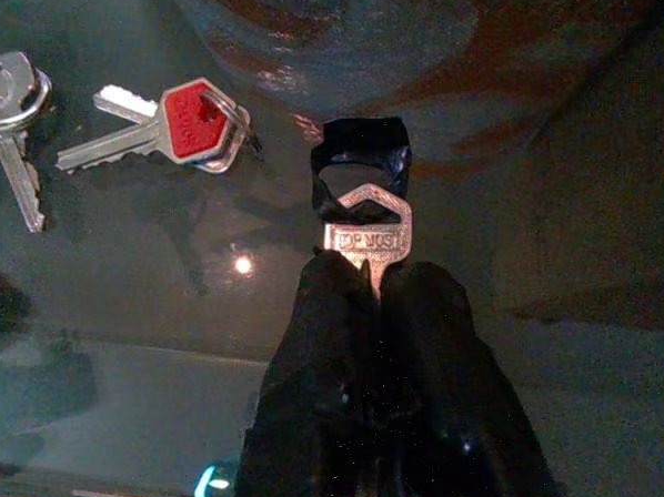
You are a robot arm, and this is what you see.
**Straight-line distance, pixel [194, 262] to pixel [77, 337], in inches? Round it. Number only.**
2

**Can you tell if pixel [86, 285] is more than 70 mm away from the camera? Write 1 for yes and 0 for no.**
1

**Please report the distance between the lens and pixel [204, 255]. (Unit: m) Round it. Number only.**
0.16

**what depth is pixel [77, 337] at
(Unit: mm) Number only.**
162

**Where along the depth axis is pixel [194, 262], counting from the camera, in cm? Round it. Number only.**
16

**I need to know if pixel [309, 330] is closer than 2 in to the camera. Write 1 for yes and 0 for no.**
0

